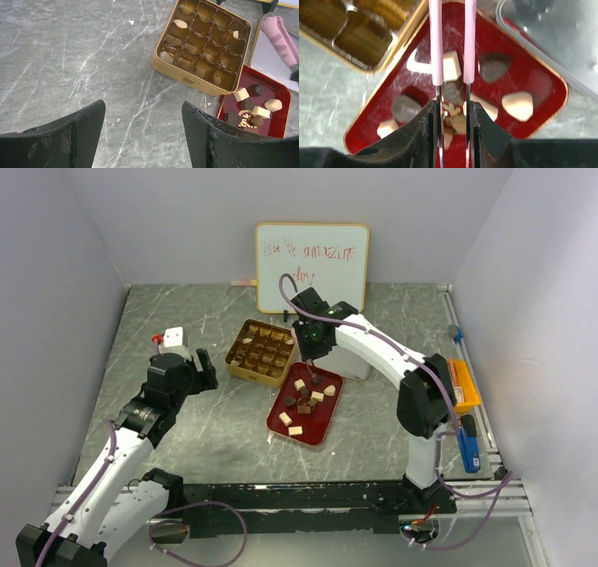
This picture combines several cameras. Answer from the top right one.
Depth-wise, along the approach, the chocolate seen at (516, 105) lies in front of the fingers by 5.9cm.
